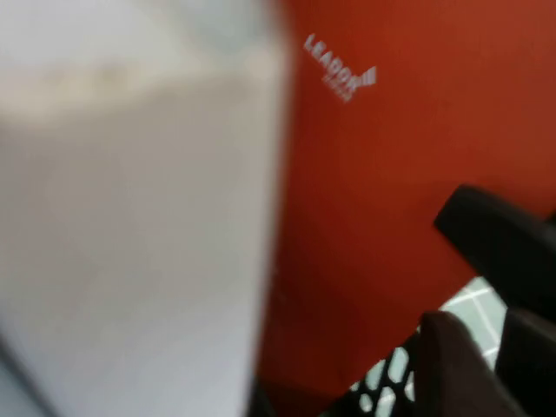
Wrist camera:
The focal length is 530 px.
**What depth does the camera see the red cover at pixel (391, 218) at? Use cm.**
22.5 cm

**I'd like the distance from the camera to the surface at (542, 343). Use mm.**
99 mm

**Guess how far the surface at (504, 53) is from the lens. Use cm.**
18.0 cm

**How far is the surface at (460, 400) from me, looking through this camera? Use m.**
0.079 m

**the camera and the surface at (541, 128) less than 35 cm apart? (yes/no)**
yes

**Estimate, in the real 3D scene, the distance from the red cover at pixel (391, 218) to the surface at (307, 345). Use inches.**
3.6 in

